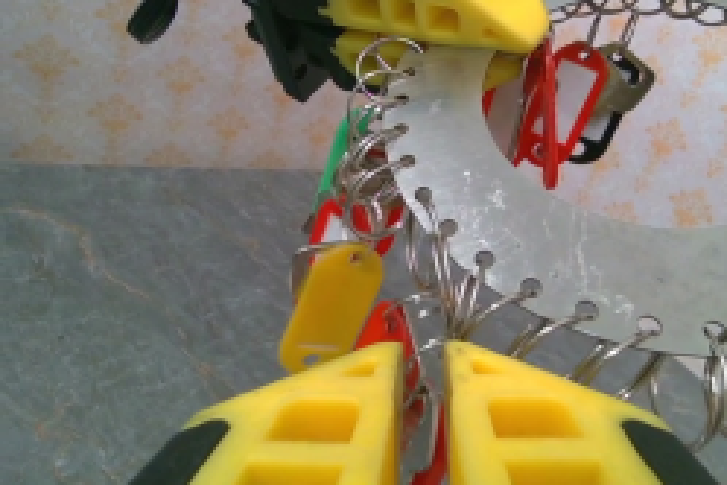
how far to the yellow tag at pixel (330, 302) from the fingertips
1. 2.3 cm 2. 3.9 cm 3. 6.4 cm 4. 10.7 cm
3. 6.4 cm
